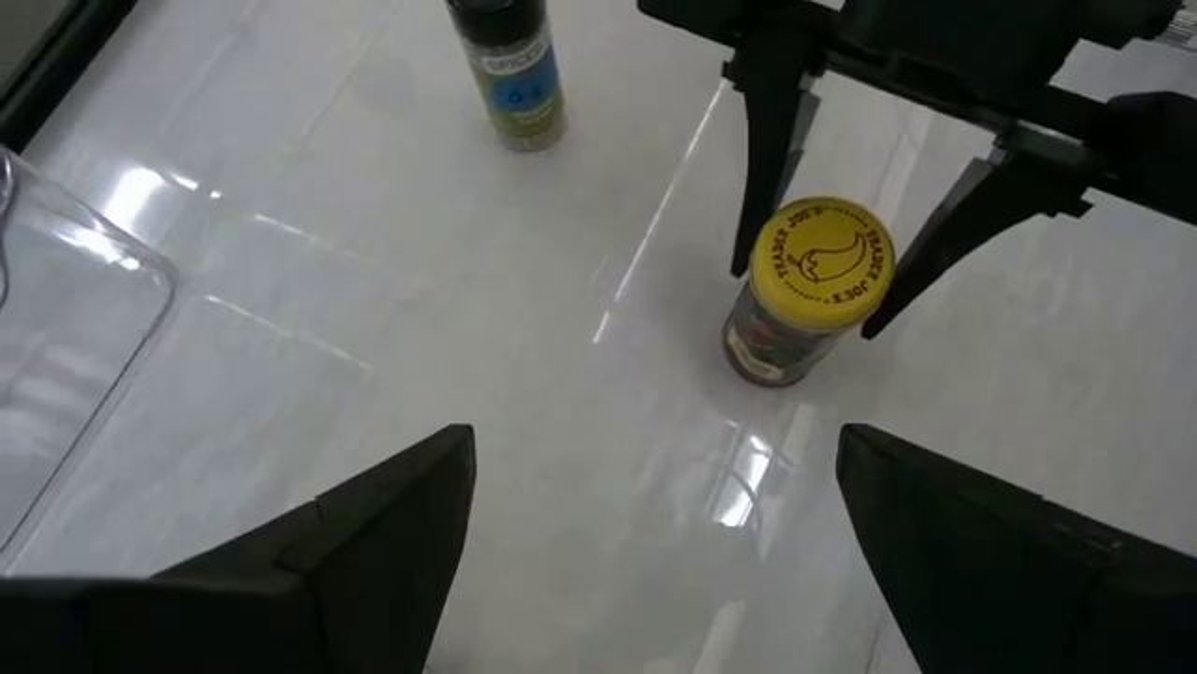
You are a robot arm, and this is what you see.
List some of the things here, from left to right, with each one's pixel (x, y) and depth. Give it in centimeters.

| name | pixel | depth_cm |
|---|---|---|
| clear plastic container | [81, 296] | 35.0 |
| spice bottle | [507, 43] | 27.8 |

